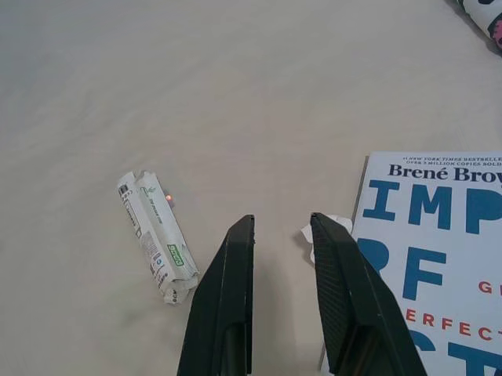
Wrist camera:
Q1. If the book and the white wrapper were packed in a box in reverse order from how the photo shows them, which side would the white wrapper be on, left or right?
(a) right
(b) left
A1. (a) right

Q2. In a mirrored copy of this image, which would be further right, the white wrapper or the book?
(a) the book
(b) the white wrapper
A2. (b) the white wrapper

